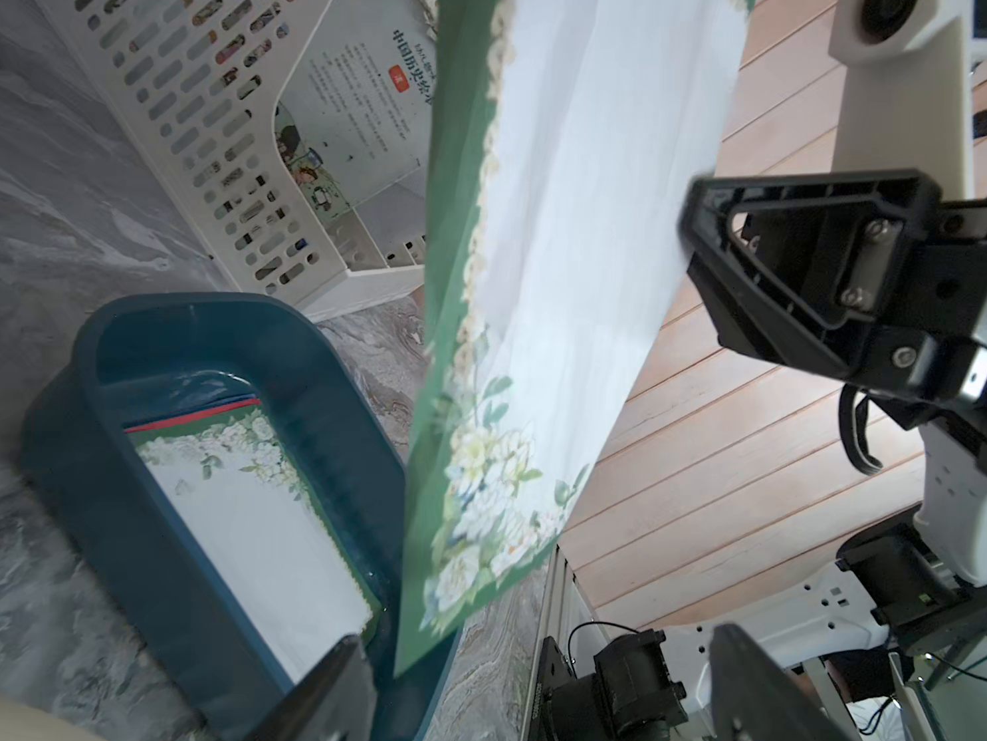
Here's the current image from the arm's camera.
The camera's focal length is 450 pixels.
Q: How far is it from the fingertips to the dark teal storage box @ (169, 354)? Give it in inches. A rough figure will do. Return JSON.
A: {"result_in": 11}
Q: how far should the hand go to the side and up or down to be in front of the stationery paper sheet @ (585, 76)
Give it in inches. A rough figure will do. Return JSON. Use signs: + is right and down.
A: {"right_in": 0, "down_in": -4}
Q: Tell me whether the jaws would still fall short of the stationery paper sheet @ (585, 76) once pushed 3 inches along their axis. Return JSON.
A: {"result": false}
